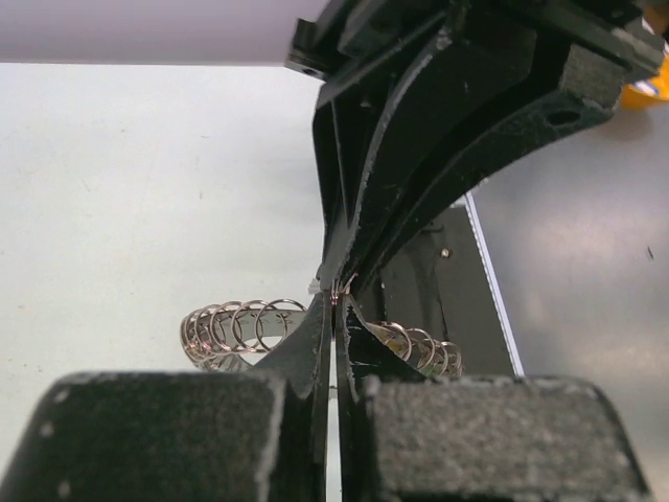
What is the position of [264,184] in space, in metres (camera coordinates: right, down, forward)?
(-0.091, -0.087, 0.509)

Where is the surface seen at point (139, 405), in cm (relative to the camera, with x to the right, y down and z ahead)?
(-1.6, 1.2, 3.3)

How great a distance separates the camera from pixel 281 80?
623 mm

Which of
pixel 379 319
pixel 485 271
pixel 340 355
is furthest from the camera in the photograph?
pixel 485 271

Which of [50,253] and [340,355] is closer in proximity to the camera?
[340,355]

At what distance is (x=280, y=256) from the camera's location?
45.4 cm

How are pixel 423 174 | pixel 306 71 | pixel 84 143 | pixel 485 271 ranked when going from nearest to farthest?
pixel 423 174 < pixel 306 71 < pixel 485 271 < pixel 84 143

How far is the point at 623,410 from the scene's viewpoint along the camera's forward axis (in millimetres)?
377

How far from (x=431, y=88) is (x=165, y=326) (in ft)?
1.238

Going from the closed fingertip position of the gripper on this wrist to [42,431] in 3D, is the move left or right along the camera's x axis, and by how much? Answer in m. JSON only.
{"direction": "left", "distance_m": 0.022}

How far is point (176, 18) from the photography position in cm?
64.3

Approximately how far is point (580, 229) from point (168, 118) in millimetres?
557

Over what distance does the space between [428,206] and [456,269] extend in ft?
1.074

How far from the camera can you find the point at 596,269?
0.462 m

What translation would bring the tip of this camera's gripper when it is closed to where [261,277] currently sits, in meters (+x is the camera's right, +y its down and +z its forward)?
(-0.080, 0.008, 0.289)

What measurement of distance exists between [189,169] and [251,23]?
1.005 ft

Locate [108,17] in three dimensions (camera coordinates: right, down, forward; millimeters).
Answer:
(-362, -373, 637)

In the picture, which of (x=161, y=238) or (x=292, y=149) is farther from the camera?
(x=292, y=149)

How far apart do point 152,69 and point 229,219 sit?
0.323 metres

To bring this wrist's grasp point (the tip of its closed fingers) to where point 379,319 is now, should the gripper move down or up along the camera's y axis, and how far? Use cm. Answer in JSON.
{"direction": "down", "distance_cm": 5.0}

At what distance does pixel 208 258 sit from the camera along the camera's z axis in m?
0.447

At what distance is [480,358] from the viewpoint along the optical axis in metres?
0.397

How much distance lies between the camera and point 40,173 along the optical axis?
501mm

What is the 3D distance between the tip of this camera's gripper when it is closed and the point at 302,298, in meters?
0.282

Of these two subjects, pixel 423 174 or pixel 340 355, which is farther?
pixel 423 174

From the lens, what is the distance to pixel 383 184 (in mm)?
132

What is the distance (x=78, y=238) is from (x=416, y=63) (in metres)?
0.473
